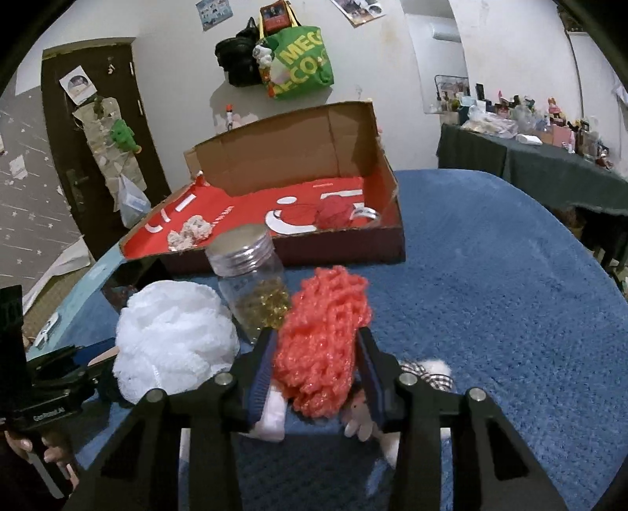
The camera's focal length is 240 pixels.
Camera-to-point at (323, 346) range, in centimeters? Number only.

10.8

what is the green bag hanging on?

it's hanging on the white wall.

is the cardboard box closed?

no, the cardboard box is open.

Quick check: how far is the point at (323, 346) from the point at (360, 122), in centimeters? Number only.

36.8

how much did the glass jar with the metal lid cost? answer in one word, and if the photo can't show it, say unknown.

unknown

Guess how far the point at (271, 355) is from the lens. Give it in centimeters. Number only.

10.3

